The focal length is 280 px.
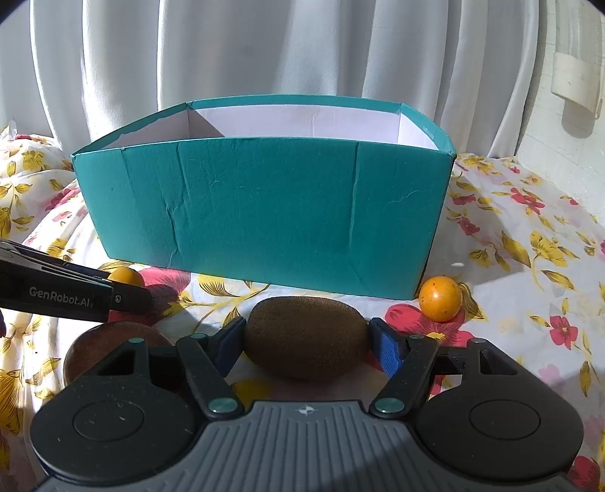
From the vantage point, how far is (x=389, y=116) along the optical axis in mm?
287

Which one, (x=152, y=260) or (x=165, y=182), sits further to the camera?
(x=152, y=260)

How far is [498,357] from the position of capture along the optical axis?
0.230 ft

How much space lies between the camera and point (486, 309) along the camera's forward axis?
181mm

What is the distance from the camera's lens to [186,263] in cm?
20.5

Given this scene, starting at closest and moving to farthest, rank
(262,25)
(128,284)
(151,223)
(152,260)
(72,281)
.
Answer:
(72,281) < (128,284) < (151,223) < (152,260) < (262,25)

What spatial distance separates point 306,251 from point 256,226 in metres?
0.04

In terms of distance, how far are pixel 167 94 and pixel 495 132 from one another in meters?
0.63

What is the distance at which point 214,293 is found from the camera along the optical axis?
7.70 inches

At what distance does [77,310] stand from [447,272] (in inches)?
9.96

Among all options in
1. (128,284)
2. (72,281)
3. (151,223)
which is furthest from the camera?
(151,223)

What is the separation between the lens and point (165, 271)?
212mm

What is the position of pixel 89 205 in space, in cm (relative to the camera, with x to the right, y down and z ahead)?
(-18.5, -4.3, 18.6)

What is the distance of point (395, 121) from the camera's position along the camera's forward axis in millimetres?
288

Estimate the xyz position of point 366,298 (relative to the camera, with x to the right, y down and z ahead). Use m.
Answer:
(0.042, 0.030, 0.192)

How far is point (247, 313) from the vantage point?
0.18 m

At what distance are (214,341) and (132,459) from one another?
2.52 inches

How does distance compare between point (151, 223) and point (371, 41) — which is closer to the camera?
point (151, 223)

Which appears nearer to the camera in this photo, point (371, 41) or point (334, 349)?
point (334, 349)

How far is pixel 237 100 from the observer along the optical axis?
1.000 feet

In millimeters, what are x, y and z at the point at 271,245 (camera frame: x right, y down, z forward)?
(-22, -6, 178)

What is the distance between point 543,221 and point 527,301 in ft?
0.65

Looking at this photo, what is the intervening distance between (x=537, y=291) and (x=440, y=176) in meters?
0.17
